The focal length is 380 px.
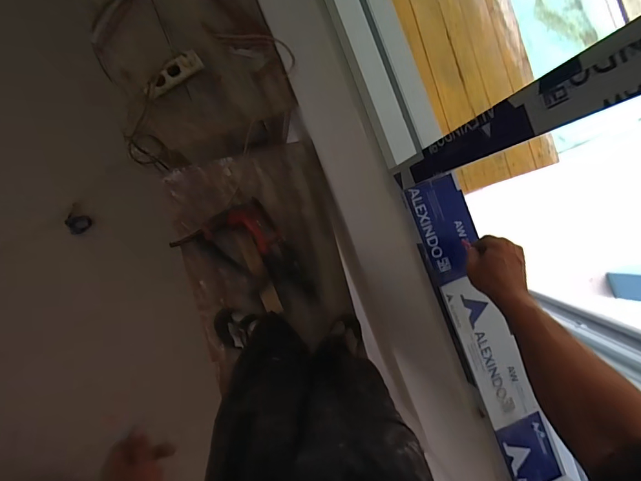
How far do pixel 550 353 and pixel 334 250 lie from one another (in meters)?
0.827

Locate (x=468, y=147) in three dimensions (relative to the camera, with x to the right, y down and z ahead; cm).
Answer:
(17.4, -10.9, 44.6)

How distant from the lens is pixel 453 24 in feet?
4.165

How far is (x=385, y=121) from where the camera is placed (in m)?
0.678

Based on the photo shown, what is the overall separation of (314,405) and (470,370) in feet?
0.967

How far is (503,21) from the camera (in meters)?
1.293

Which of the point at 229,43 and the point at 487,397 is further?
the point at 229,43

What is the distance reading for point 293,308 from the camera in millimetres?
1156

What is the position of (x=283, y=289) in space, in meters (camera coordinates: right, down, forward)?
(-0.112, 0.148, 1.148)

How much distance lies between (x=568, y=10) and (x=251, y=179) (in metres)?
2.189

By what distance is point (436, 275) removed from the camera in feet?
2.271

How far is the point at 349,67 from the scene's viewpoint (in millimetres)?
707

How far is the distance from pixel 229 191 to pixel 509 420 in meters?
0.917

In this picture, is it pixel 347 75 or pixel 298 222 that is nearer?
pixel 347 75

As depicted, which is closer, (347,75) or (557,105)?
(557,105)

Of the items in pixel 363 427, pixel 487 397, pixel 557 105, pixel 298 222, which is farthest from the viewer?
pixel 298 222

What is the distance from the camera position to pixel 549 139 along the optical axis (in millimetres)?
1296

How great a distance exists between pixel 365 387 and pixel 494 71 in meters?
1.136

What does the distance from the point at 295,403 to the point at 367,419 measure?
15.9cm

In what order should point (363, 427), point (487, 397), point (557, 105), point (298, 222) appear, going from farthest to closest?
point (298, 222) > point (487, 397) > point (363, 427) > point (557, 105)

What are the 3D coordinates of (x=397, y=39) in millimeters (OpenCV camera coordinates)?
(138, -361, 683)

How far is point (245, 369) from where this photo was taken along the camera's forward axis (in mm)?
818

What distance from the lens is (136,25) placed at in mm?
1147
